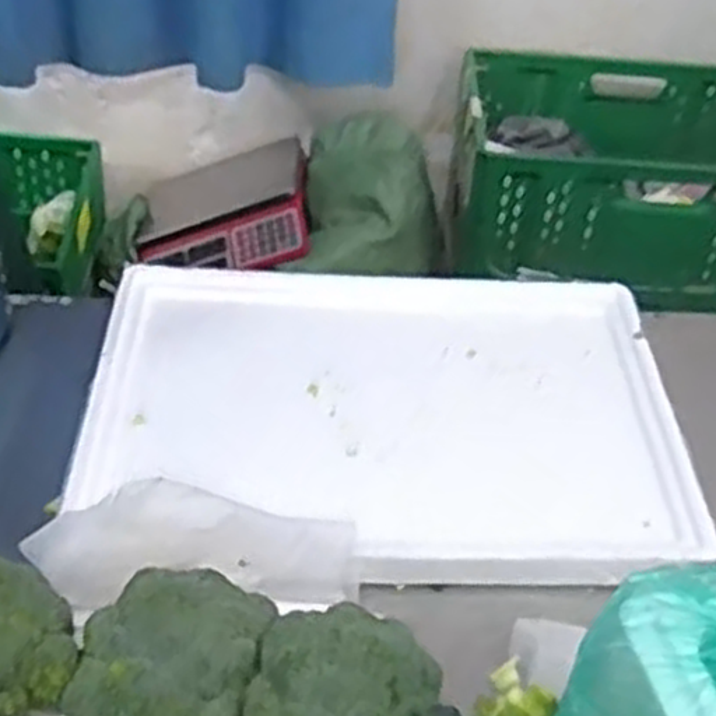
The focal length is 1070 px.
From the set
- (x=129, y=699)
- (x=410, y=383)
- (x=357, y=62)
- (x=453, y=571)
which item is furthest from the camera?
(x=357, y=62)

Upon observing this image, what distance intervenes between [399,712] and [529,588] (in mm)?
226

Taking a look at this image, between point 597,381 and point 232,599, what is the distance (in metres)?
0.487

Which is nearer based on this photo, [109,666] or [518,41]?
[109,666]

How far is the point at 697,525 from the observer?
2.947 feet

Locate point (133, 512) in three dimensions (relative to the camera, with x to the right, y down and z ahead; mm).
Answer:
(-165, 115, 785)

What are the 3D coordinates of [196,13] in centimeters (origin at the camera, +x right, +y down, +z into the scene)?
(-25.0, -53.2, 174.3)

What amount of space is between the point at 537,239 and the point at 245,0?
1.934ft

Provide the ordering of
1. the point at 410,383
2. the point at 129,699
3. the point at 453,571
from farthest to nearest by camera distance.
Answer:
the point at 410,383
the point at 453,571
the point at 129,699

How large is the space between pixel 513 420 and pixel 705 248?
2.531ft

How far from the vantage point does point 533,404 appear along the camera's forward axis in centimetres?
103.8

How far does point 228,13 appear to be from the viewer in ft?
5.719

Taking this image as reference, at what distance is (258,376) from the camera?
1.045 meters

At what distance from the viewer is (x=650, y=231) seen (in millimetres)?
1636

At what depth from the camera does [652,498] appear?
36.39 inches

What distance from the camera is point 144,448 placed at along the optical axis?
0.958 metres

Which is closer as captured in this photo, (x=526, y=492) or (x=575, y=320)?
(x=526, y=492)

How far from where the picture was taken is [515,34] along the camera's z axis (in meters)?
1.847

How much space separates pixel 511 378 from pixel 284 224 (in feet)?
2.437

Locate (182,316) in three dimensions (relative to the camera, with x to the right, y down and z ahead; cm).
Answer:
(-17.9, -3.9, 110.8)

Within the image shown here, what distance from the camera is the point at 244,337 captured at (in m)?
1.089

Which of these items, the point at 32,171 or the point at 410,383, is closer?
the point at 410,383

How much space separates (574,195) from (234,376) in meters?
0.769
